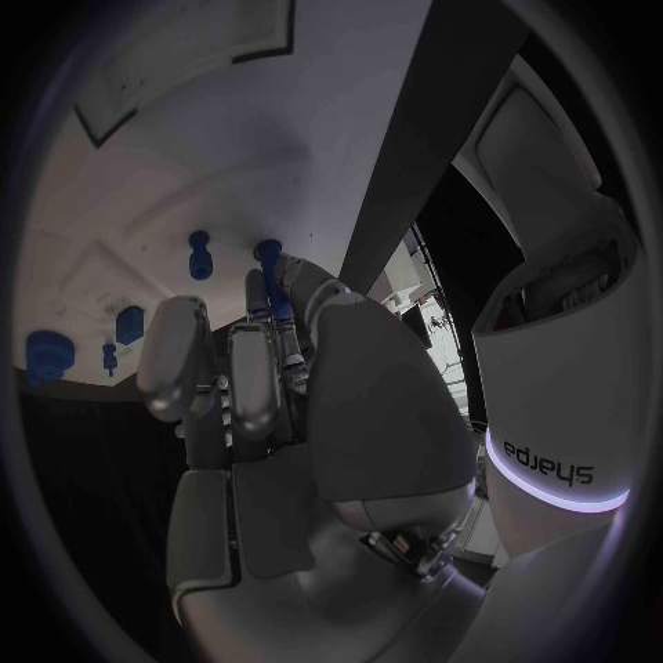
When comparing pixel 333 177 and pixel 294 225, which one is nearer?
pixel 333 177

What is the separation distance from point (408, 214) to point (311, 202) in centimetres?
13.2

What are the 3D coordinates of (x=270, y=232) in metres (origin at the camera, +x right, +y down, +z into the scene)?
(-0.039, -0.054, 0.119)

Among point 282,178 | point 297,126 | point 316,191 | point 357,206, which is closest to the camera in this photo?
point 297,126

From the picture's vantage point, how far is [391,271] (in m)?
1.53

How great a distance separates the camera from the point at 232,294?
0.16 m

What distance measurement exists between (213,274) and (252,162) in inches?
3.12

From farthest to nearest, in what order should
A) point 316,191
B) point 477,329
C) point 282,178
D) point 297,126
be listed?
point 477,329 > point 316,191 > point 282,178 > point 297,126

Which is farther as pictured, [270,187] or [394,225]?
[394,225]

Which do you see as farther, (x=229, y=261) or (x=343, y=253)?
(x=343, y=253)

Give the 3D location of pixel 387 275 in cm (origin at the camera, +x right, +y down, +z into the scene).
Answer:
(51.0, -37.4, 149.6)

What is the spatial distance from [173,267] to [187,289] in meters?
0.03

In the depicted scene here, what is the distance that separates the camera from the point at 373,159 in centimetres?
10.3

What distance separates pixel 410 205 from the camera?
0.17m

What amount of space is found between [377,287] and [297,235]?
1.53 m

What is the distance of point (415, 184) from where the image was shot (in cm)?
14.3

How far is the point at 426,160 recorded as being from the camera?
0.12 m

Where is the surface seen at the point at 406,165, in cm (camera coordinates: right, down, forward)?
(6.3, -10.5, 11.8)

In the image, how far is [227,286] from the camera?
0.480ft

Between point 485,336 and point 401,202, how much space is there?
141 millimetres

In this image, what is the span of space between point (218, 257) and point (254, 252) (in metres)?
0.03

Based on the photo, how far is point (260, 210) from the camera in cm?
9.8

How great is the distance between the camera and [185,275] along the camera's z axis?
10.9 cm
